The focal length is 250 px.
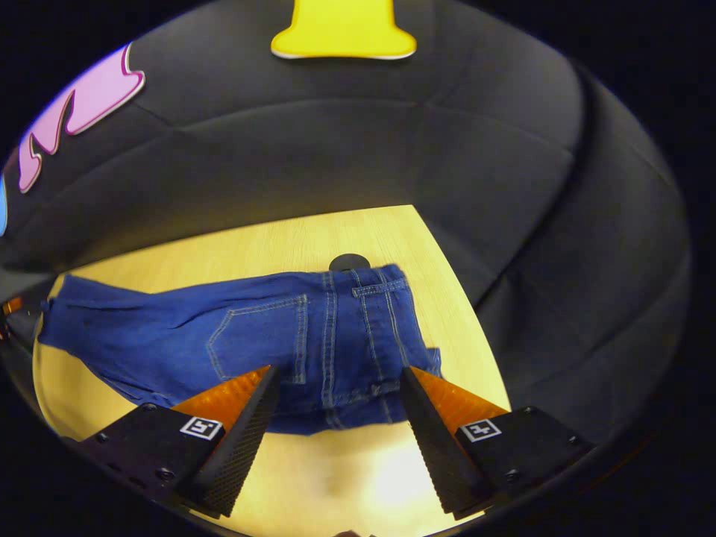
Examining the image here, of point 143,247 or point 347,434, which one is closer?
point 347,434

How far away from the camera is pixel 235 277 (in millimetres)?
301

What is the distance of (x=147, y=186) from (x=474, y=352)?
1.532 ft

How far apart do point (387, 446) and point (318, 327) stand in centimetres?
15.1

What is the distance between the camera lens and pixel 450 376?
0.700 ft

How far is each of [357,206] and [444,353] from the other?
0.944 feet

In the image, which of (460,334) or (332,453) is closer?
(332,453)

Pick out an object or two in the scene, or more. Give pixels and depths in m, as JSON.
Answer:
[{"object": "stitched waistband", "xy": [386, 330], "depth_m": 0.222}, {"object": "wooden table", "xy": [268, 239], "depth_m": 0.361}, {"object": "jeans", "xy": [268, 335], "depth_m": 0.228}]

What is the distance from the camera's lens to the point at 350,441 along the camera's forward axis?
6.25 inches

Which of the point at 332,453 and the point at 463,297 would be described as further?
the point at 463,297

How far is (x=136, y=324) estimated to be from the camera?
0.714ft

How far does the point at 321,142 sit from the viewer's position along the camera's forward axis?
9.87 inches

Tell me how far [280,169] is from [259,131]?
0.235 feet

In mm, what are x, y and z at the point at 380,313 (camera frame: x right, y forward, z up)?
(23, 235, -51)

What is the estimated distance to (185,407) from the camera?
0.068 metres

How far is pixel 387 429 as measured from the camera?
16.8cm

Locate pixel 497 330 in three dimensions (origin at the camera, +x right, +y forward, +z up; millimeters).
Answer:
(326, 469, -155)

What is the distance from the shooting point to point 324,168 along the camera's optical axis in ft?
0.964
